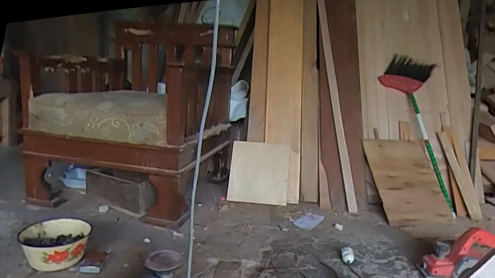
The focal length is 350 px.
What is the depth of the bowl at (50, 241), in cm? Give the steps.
Edge pixels: (16, 239), (88, 239)
Actual span ≈ 20.7 cm
Apparent span = 88 - 16 = 72 px
Depth = focal length · actual span / apparent span = 350 · 20.7 / 72 = 100.6 cm
